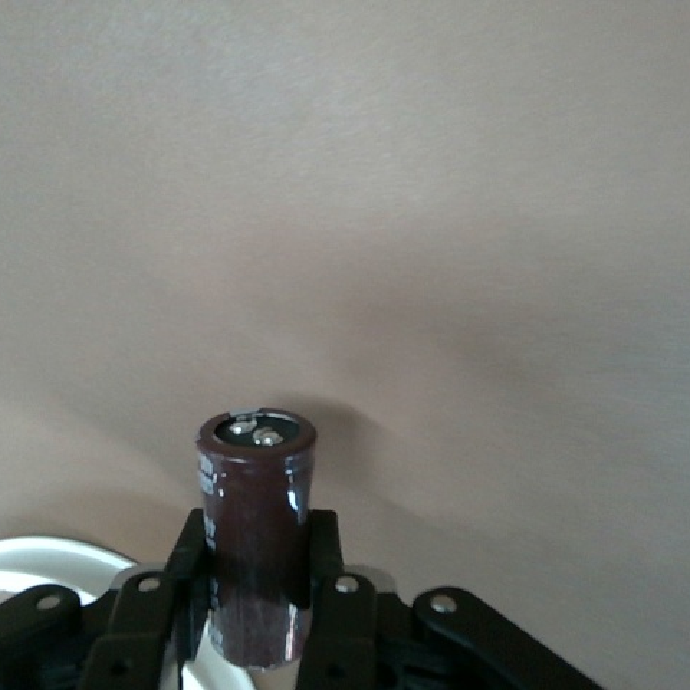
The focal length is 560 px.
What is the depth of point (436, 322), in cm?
16.2
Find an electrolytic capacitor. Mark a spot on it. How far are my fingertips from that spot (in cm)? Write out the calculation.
Where the fingertips would meet: at (261, 561), depth: about 16.4 cm
Electrolytic capacitor: at (255, 483), depth: about 12.5 cm
Ahead = object depth - fingertip depth = 12.5 - 16.4 = -3.9 cm
Right of the fingertips: about 0.1 cm
Down from the fingertips: about -3.2 cm
Total distance = sqrt(ahead^2 + right^2 + down^2) = sqrt((-3.9)^2 + 0.1^2 + (-3.2)^2) = 5.0 cm
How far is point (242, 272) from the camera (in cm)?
17.2
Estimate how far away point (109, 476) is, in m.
0.201
